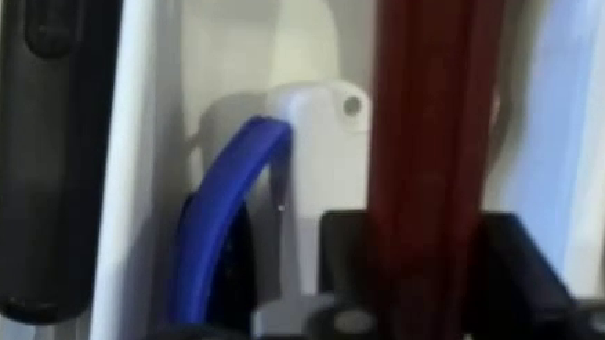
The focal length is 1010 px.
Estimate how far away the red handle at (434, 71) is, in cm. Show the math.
Physical span: about 1.8 cm
Opposite edges: (374, 63), (495, 79)
Span in the image = sqrt((495 - 374)^2 + (79 - 63)^2) = 122 px
Depth = focal length * physical span / span in the image = 1010 * 1.8 / 122 = 14.9 cm
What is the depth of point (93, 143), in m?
0.229
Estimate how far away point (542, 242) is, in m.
0.216
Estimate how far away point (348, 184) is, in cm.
22.1
